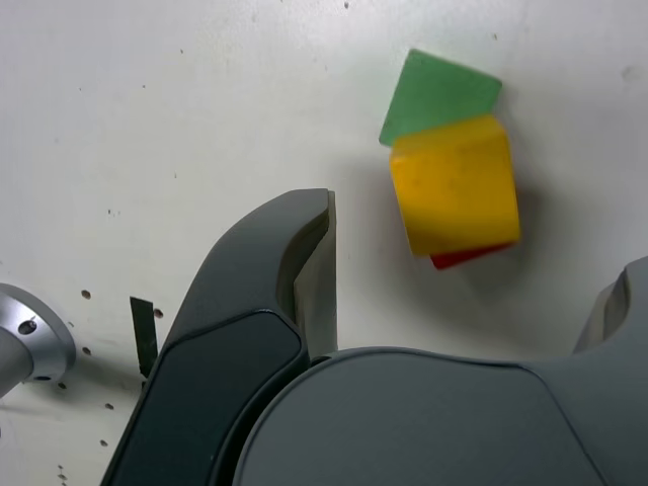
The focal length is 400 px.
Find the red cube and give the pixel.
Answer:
[461,259]

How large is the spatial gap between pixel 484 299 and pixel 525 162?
0.087 meters

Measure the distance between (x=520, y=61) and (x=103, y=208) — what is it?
273mm

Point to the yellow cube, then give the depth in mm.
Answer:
(456,197), 164 mm

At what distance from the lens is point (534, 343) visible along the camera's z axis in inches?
9.84

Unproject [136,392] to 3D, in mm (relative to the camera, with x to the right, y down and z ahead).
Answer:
(-175, 141, 371)

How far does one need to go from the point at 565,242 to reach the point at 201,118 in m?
0.218

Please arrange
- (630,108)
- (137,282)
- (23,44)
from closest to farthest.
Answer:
(630,108), (23,44), (137,282)

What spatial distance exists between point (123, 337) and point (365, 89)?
0.936 ft

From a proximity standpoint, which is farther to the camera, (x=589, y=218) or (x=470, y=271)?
(x=470, y=271)

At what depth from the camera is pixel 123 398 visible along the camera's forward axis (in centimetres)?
37.9

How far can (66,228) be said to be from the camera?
0.296 metres

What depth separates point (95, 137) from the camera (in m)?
0.255

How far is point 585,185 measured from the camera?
0.659 ft

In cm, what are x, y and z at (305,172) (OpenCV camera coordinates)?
(-0.9, -4.2, 23.2)

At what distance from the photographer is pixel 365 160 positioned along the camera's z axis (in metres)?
0.221

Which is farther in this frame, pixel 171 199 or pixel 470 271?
pixel 171 199

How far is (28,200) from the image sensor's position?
0.961ft

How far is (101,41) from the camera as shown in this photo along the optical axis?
22.5 cm

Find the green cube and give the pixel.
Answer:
[437, 91]
